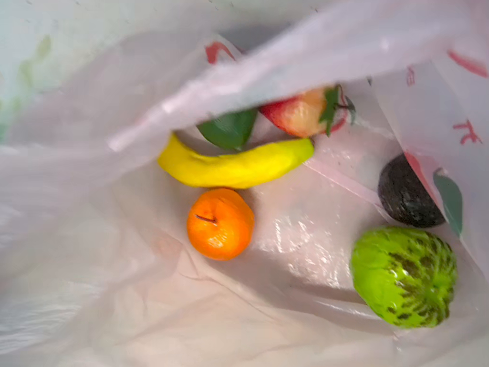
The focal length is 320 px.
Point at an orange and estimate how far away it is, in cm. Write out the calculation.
Position in the image: (219, 225)
Opposite edges: (196, 200), (245, 249)
Span in pixels = √((245 − 196)² + (249 − 200)²) = 69 px
Physical span ≈ 6.0 cm
Distance = focal length × physical span ÷ span in pixels = 320 × 6.0 ÷ 69 = 27.8 cm
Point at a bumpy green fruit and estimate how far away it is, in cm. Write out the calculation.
Position in the image: (405, 276)
Opposite edges: (391, 324), (413, 228)
Span in pixels = √((413 − 391)² + (324 − 228)²) = 98 px
Physical span ≈ 6.9 cm
Distance = focal length × physical span ÷ span in pixels = 320 × 6.9 ÷ 98 = 22.5 cm
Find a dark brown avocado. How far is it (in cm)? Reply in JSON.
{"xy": [405, 199], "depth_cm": 25.4}
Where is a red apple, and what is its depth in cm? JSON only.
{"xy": [304, 112], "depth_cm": 26.7}
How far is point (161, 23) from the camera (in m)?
0.350
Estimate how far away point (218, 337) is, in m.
0.325
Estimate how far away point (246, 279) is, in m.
0.320
